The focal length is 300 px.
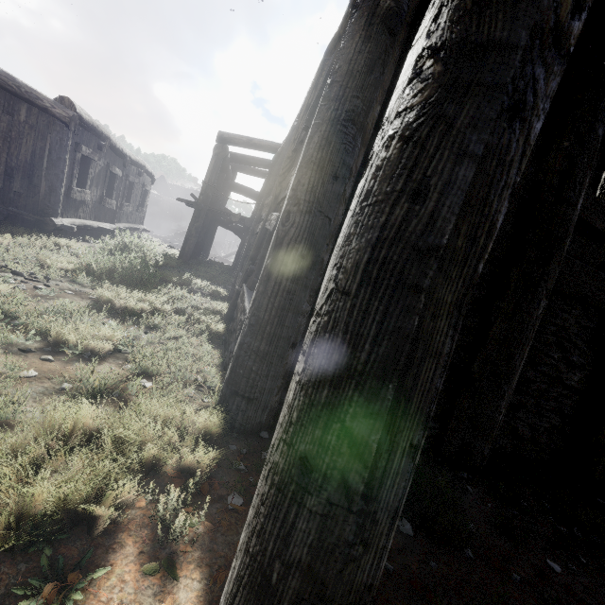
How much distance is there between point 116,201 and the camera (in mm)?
11812

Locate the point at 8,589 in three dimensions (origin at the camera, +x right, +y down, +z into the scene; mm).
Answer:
(-1165, 1135, 1196)

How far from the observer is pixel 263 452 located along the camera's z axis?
2.49 meters

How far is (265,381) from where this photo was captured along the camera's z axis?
2654 mm

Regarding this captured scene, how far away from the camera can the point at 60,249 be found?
6.85 m

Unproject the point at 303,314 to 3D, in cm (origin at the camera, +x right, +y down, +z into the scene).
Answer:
(1, 11, 280)

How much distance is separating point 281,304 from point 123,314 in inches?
117

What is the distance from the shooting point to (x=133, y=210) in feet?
46.3

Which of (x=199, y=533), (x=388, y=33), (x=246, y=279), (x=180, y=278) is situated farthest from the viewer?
(x=180, y=278)

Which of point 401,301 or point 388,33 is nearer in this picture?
point 401,301

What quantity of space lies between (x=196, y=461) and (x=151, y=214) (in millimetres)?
54286

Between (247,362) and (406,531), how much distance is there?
1.73m

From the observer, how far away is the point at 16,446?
166 cm

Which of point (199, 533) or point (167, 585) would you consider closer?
point (167, 585)

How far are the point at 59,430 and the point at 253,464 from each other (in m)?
1.30

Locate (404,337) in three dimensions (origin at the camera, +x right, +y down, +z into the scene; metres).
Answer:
(0.24, 0.08, 0.71)

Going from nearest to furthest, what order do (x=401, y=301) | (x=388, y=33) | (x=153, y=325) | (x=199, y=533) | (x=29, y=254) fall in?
(x=401, y=301) < (x=199, y=533) < (x=388, y=33) < (x=153, y=325) < (x=29, y=254)

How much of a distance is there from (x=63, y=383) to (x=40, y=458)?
0.92m

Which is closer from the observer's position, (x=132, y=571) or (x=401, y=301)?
(x=401, y=301)

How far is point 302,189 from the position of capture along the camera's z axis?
2.62 meters

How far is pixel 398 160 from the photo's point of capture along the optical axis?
2.52ft

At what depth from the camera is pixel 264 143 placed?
11438mm

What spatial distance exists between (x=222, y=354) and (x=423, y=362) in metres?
3.86
